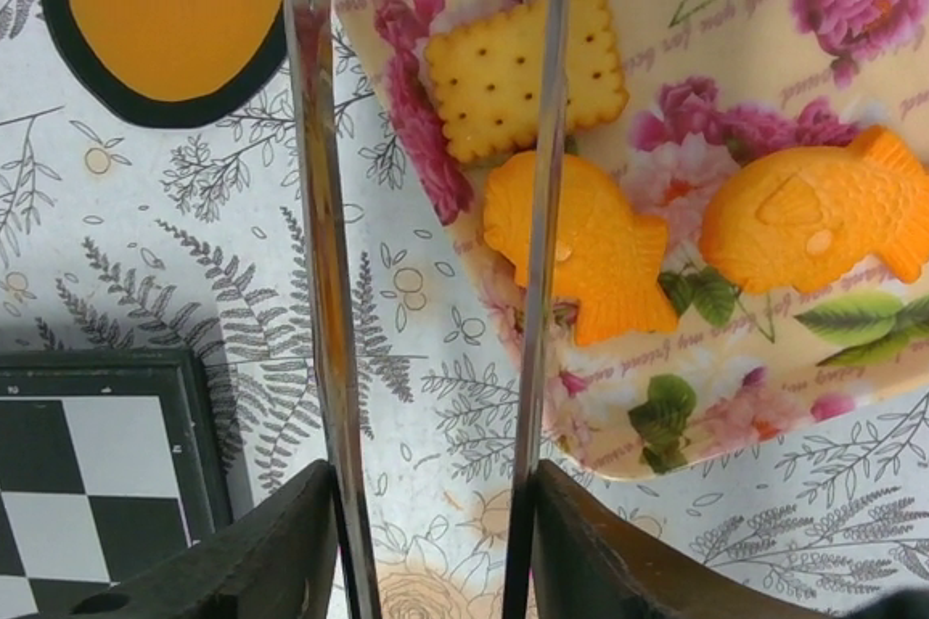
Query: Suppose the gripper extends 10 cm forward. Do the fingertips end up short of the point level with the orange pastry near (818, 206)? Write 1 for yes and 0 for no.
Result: 0
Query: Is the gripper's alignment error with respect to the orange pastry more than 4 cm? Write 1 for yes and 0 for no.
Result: 1
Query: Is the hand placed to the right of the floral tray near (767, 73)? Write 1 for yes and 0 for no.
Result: 0
